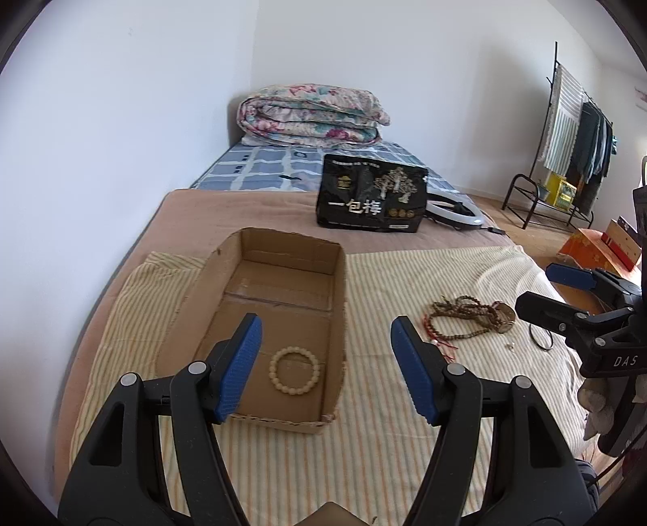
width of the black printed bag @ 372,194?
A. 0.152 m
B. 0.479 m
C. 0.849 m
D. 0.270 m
A.
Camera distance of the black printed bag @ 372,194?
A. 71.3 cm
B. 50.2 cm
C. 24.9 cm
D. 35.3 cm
B.
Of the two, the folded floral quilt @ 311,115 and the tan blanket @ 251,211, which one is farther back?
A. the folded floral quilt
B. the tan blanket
A.
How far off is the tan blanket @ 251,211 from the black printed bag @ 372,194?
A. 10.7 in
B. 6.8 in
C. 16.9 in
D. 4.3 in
A.
